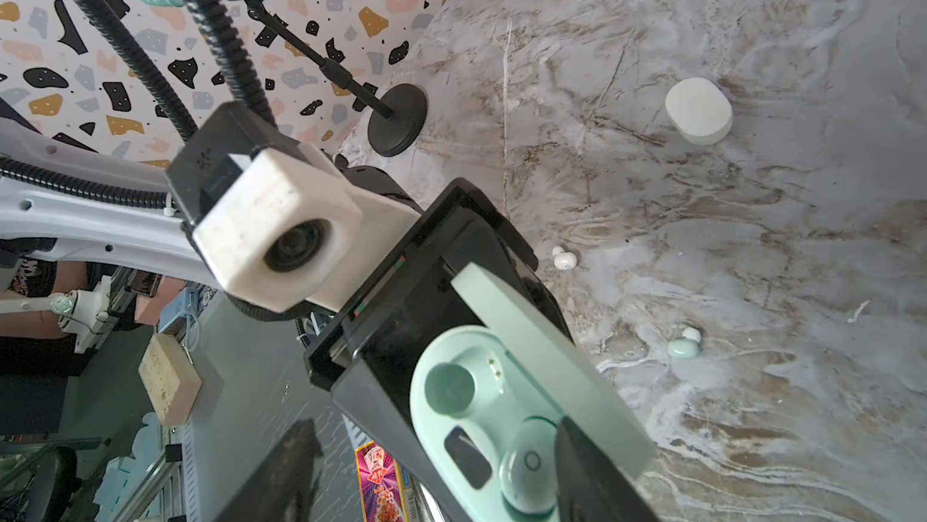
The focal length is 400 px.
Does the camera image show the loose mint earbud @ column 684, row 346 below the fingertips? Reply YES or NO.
NO
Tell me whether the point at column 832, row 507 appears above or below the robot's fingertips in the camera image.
Below
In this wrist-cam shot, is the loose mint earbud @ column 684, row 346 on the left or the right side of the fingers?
Right
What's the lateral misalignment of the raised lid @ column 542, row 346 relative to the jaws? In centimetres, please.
2.4 centimetres right
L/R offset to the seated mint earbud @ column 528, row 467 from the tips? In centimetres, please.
2.5 centimetres right
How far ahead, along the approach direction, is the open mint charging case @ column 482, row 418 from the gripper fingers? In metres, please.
~0.017 metres
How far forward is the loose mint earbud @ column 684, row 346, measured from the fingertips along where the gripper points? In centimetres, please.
~17.3 centimetres
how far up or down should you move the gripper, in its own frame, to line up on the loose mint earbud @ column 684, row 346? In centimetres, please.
14.4 centimetres down
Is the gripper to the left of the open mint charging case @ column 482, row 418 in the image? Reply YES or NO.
YES
